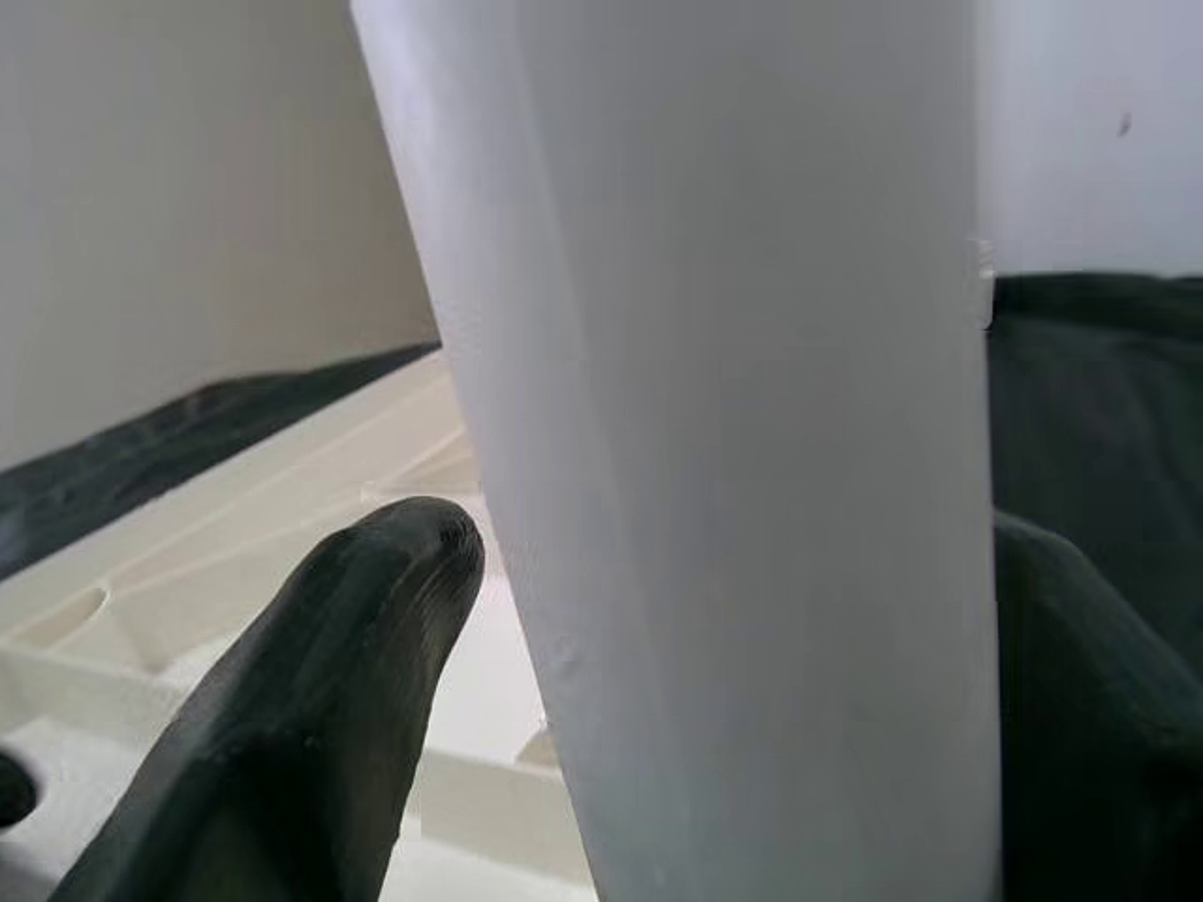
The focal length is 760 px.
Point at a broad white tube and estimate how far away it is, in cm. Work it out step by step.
Pixel: (745, 713)
Endpoints: (481, 457), (985, 439)
Span in pixels = sqrt((985 - 481)^2 + (457 - 439)^2) = 504 px
Physical span: about 4.1 cm
Depth = focal length * physical span / span in pixels = 760 * 4.1 / 504 = 6.2 cm
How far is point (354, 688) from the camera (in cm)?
6.2
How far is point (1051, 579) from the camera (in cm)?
6.6
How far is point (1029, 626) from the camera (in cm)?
6.5
